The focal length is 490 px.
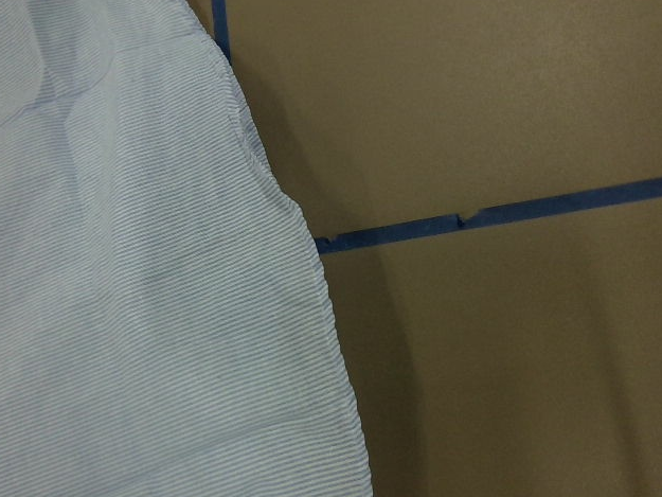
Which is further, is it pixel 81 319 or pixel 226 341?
pixel 81 319

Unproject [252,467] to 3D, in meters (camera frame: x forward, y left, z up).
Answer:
(0.245, 0.039, -0.110)

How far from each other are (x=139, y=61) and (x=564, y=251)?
275 mm

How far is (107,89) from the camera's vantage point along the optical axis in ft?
1.014

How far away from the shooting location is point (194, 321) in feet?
0.872

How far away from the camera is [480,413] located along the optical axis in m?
0.247

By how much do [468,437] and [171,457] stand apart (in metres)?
0.154

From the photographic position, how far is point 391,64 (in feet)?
0.944

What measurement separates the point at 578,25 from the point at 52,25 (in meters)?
0.329

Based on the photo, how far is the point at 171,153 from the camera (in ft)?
0.946

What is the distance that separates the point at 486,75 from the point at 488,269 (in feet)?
0.355

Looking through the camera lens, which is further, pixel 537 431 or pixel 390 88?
pixel 390 88

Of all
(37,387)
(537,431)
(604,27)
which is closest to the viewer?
(537,431)

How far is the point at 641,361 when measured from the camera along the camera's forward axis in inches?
9.17

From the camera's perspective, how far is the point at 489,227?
0.260 metres

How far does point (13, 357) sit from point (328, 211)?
0.680ft

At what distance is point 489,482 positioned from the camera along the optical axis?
0.240 meters

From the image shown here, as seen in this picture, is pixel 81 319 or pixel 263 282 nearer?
pixel 263 282

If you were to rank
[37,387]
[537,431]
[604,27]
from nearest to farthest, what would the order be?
[537,431] → [604,27] → [37,387]

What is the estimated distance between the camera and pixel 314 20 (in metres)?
0.305

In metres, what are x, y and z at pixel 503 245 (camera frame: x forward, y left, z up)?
(0.257, -0.090, 0.002)

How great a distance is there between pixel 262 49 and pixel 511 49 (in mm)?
150

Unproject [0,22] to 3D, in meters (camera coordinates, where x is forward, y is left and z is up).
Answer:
(0.341, 0.232, 0.158)
